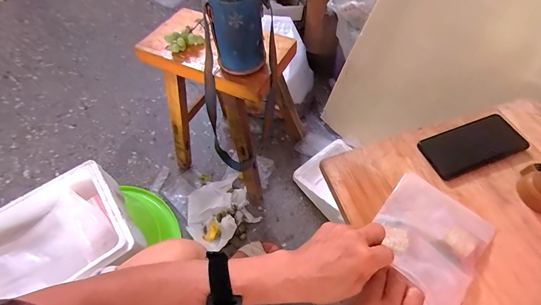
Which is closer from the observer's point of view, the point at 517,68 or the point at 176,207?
the point at 517,68

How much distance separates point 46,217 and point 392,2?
0.970m

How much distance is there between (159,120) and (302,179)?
0.620 metres

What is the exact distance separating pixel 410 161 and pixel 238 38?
361 millimetres

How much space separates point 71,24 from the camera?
1.493m

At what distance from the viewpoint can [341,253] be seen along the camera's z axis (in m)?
0.284

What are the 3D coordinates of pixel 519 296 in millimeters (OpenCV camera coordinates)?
(315, 182, 352)

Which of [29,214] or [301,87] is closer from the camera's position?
[29,214]

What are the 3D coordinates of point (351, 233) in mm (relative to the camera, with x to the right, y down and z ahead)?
(86, 86, 295)

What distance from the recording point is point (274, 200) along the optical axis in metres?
0.863

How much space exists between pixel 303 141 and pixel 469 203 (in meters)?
0.562

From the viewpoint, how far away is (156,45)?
63.2 cm

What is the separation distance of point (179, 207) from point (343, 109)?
621 millimetres

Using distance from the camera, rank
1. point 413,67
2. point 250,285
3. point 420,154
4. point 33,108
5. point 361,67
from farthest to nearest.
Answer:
point 33,108
point 361,67
point 413,67
point 420,154
point 250,285

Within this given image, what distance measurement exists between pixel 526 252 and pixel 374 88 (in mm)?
563

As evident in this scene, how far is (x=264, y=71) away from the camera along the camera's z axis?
22.16 inches

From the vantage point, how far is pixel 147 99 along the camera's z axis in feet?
3.707

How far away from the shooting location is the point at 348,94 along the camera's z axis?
0.893 m

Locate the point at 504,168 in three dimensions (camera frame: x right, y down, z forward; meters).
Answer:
(0.372, 0.025, 0.441)

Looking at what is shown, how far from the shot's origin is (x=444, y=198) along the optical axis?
1.352ft

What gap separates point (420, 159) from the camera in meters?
0.456

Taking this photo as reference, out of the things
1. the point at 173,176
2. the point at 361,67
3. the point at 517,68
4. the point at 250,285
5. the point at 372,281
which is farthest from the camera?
the point at 173,176

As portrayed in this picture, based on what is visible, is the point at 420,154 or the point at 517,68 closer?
the point at 420,154
